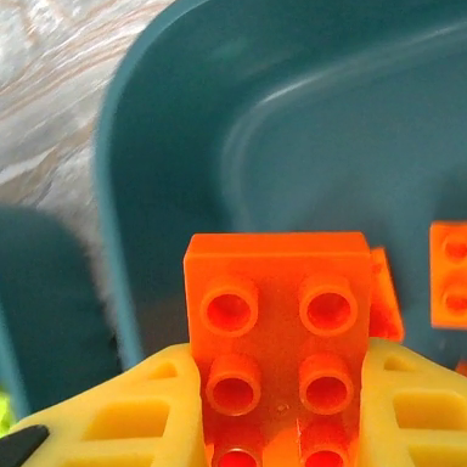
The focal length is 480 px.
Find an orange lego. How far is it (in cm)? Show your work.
Location: (279, 343)
Endpoints: (193, 357), (364, 357)
Span in pixels = 364 - 193 = 171 px
Real span ≈ 3.0 cm
Distance = focal length * real span / span in pixels = 480 * 3.0 / 171 = 8.4 cm
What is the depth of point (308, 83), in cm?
18.2
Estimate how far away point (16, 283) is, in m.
0.17
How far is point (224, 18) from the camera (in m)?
0.14
